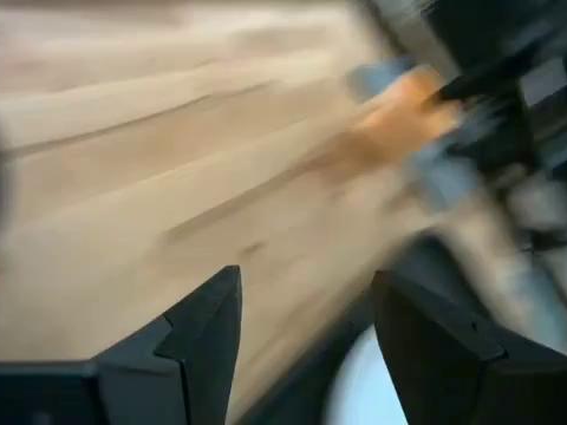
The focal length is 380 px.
Next, the distance between pixel (x=417, y=170) and pixel (x=123, y=108). Answer in inches. Round it. Answer: 16 in
Tell me if pixel (x=132, y=51) is nearer to the camera than 6 in. (yes/no) Answer: No
What's farther from the viewpoint: pixel (x=415, y=64) or pixel (x=123, y=108)? Answer: Pixel (x=415, y=64)
Roughly how far is pixel (x=415, y=64) from pixel (x=358, y=278) in the actual scene (inches)? Round it. Answer: 20 in
